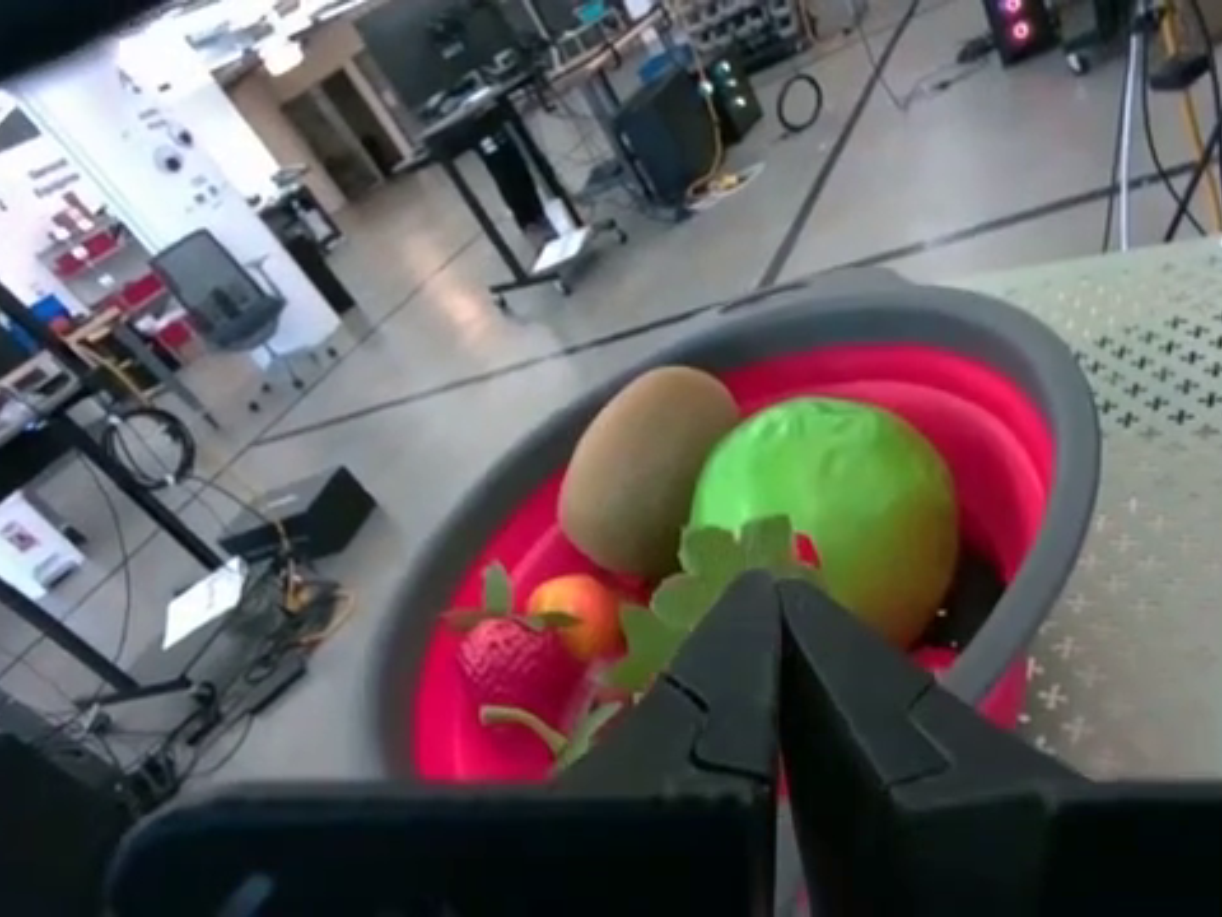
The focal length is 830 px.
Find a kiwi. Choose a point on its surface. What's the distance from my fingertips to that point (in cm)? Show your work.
Where the fingertips would meet: at (773, 610), depth ≈ 11.0 cm
Kiwi: at (653, 434), depth ≈ 25.5 cm
Forward = object depth - fingertip depth = 25.5 - 11.0 = 14.5 cm
Right of the fingertips ≈ -2.4 cm
Down from the fingertips ≈ -2.9 cm
Straight-line distance = √(forward² + right² + down²) = √(14.5² + (-2.4)² + (-2.9)²) = 15.0 cm
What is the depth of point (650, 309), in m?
3.272
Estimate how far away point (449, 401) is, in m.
3.464
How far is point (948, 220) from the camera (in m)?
2.719
